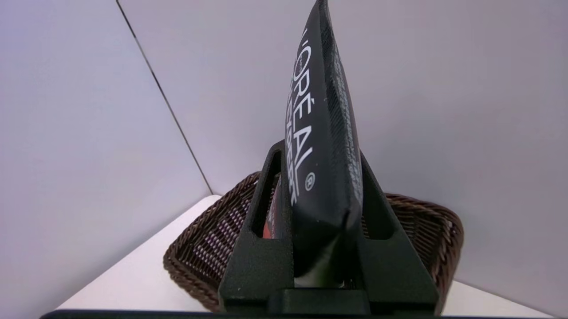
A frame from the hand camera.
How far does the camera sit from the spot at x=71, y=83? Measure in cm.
45.2
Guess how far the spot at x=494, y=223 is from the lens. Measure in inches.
10.3
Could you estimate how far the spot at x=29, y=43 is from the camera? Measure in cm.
41.1
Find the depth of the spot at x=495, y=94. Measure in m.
0.209
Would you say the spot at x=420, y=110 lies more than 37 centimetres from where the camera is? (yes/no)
No.
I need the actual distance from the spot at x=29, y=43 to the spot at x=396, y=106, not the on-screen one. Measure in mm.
507
